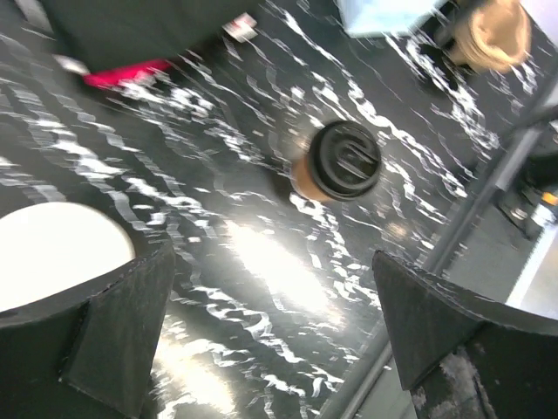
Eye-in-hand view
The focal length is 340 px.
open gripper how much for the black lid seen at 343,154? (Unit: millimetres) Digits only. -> 76
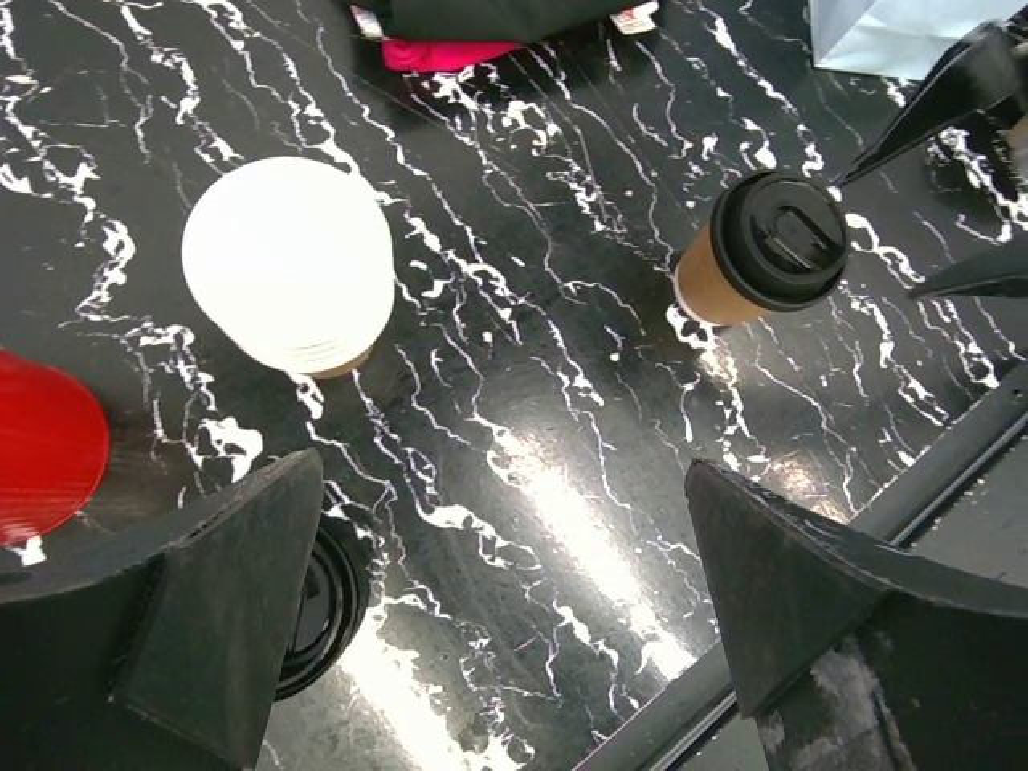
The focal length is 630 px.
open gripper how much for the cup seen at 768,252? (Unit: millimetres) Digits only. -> 107
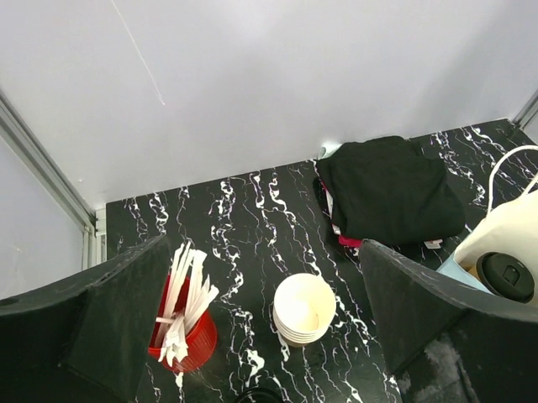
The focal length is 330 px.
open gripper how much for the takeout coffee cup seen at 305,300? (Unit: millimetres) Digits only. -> 87
